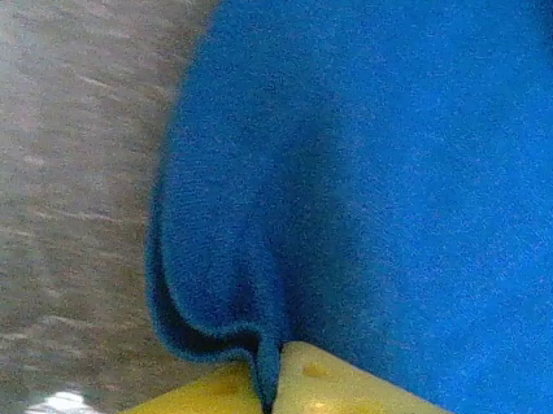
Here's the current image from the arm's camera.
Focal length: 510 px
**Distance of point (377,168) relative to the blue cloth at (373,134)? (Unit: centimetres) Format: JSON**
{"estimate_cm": 0.6}

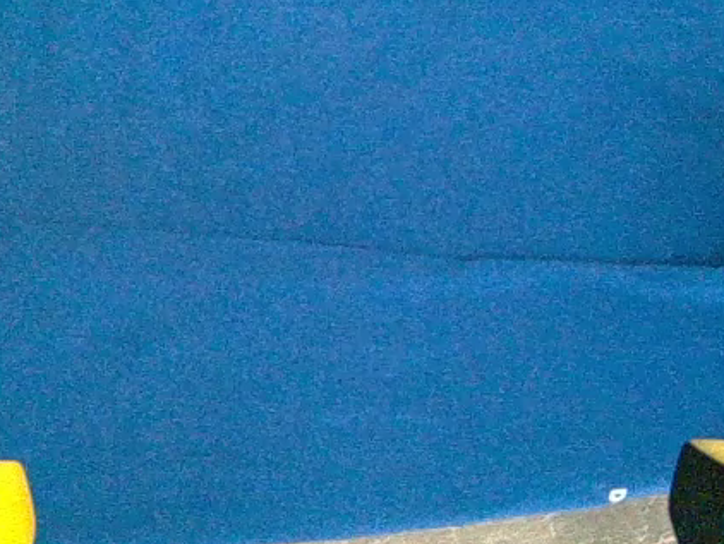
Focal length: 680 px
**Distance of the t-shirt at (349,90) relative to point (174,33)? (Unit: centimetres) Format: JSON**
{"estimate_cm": 8.0}

